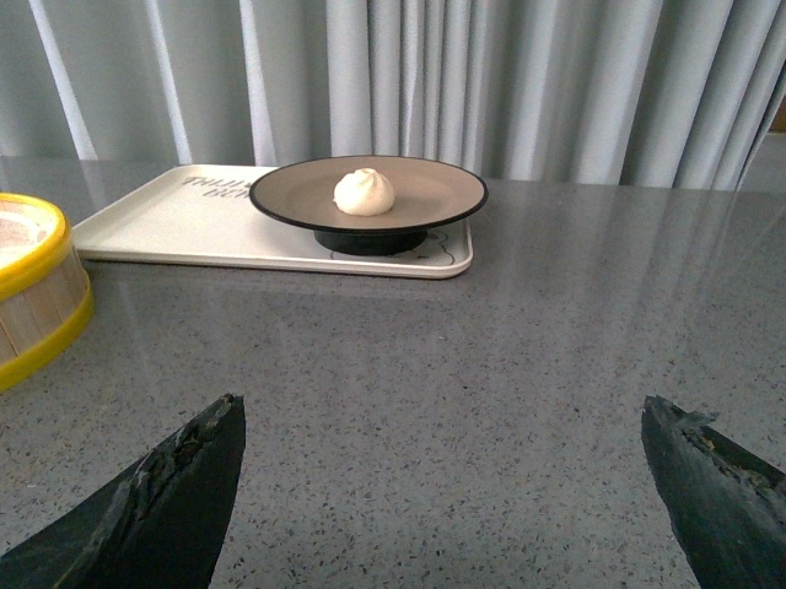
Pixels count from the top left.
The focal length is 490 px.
Q: Checking: how far is the grey speckled table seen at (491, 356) from my camera right now?
A: About 0.326 metres.
Q: What's the camera's distance to the cream tray?
A: Looks like 0.541 metres.
Q: Determine the physical width of the white bun.
A: 0.057 metres
